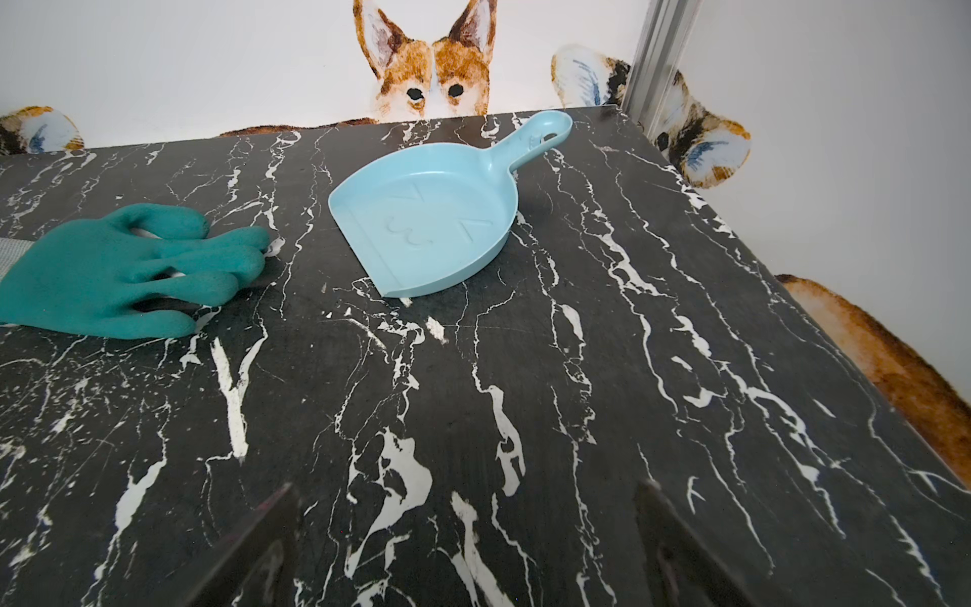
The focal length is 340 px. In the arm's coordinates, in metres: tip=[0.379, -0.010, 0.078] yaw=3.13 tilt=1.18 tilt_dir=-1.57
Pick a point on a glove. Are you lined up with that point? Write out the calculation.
Glove: at (89, 270)
Where the gripper would land if it went straight down: (475, 545)
Error right in the image ≈ -0.248 m
Error up in the image ≈ 0.131 m
Image right, in the arm's axes = (cos(yaw), sin(yaw)) = (cos(3.13), sin(3.13)) = (-1.000, 0.012)
Image up, in the arm's axes = (-sin(yaw), cos(yaw)) = (-0.012, -1.000)
Move = error right * image right + error up * image up = -0.248 * (-1.000, 0.012) + 0.131 * (-0.012, -1.000) = (0.246, -0.134) m
New position = tip + move = (0.379, -0.010) + (0.246, -0.134) = (0.625, -0.144) m
Distance to move = sqrt(0.246^2 + (-0.134)^2) = 0.280 m
Lined up (within 0.02 m)? 0.280 >= 0.02, so no
